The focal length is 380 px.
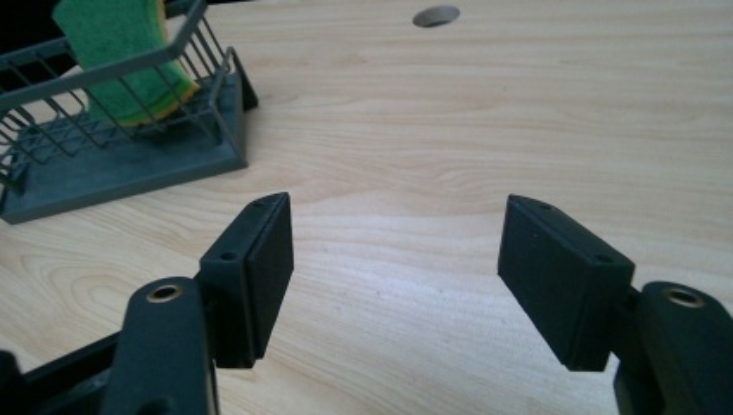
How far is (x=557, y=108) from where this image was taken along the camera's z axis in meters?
0.27

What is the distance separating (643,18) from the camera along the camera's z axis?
0.31 meters

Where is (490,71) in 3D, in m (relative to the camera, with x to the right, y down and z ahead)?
(0.103, -0.113, 0.312)

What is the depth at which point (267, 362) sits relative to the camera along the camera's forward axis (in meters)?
0.20

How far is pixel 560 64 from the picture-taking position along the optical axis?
0.29 meters

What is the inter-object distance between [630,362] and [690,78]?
0.922 ft

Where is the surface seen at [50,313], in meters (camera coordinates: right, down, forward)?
(-0.212, 0.072, 0.251)

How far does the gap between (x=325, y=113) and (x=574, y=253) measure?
0.28m

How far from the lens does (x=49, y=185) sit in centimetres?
32.4

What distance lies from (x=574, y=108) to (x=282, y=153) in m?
0.22

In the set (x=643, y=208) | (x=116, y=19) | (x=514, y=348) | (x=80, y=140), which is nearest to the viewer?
(x=514, y=348)

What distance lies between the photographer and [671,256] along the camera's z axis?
0.18 m

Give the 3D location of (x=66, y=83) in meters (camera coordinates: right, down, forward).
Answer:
(-0.193, -0.080, 0.241)

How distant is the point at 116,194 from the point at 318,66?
0.22 meters

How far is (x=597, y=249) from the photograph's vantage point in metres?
0.07

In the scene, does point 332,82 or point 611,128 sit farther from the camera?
point 332,82

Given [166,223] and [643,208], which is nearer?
[643,208]

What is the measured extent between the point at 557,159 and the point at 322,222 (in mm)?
155

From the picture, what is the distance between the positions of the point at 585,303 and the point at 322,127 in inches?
10.65

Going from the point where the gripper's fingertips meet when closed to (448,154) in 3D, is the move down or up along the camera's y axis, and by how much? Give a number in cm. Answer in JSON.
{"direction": "up", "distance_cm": 4.3}

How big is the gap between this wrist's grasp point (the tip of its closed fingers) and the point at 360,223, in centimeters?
12.7

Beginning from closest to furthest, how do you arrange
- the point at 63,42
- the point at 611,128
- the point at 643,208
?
the point at 643,208 → the point at 611,128 → the point at 63,42

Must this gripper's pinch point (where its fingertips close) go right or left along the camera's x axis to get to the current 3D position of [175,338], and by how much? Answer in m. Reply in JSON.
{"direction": "left", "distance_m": 0.037}

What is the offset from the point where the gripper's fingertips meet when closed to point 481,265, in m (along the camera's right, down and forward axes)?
(0.053, 0.025, 0.090)

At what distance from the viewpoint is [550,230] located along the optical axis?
8.0 cm

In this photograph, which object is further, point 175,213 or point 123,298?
point 175,213

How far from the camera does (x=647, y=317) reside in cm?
6.2
